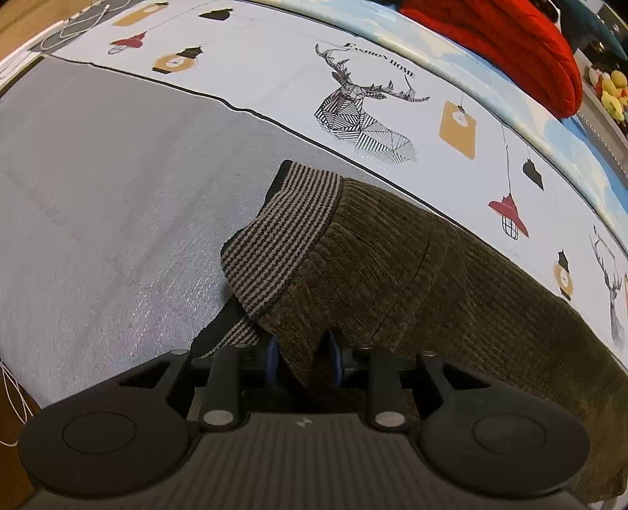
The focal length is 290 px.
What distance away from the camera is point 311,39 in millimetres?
362

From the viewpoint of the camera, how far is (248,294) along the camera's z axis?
5.85 inches

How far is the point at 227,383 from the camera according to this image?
0.250 ft

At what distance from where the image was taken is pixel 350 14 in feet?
1.43

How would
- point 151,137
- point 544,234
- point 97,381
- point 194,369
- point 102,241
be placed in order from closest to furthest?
point 194,369 → point 97,381 → point 102,241 → point 151,137 → point 544,234

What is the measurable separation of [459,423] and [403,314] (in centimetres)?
10.8

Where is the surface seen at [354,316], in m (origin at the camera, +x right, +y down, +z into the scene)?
(0.025, 0.029, 0.154)

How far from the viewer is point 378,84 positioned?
342 millimetres

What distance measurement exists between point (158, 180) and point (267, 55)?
244 millimetres

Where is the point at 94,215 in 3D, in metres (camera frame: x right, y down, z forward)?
(-0.178, -0.039, 0.196)

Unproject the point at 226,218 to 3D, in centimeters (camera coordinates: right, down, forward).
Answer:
(-6.3, -3.4, 22.0)

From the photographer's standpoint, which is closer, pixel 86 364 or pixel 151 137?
pixel 86 364

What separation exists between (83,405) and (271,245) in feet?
0.39

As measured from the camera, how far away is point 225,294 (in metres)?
0.20

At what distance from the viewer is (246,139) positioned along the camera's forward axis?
255 mm

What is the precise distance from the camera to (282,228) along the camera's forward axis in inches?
6.26

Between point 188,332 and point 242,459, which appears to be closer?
point 242,459

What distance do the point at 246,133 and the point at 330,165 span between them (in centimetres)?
8.7

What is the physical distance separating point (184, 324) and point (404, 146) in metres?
0.28

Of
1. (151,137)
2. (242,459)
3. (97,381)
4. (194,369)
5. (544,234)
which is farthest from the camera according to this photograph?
(544,234)

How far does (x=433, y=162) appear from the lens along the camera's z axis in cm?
30.3

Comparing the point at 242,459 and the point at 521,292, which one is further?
the point at 521,292

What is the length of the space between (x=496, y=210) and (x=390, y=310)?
25.2 centimetres
